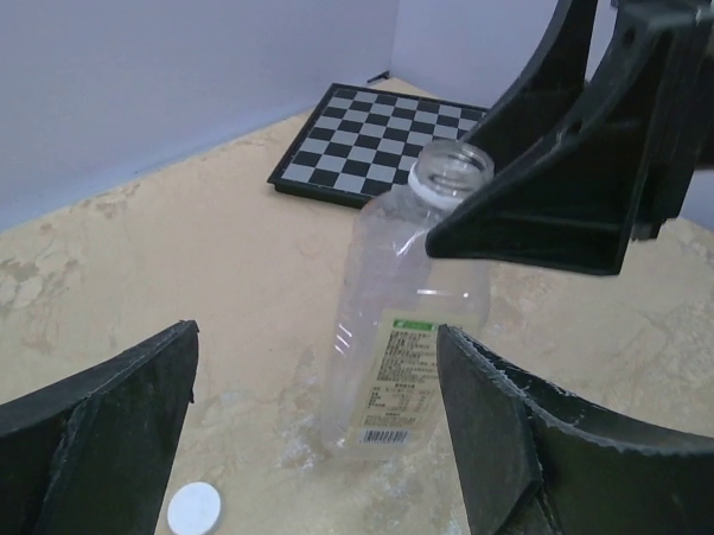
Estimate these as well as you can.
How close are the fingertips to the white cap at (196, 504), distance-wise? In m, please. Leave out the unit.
0.268
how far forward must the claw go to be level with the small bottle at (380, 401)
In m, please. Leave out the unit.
0.040
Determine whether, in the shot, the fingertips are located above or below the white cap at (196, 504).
above
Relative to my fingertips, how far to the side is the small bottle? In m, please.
0.031 to the right
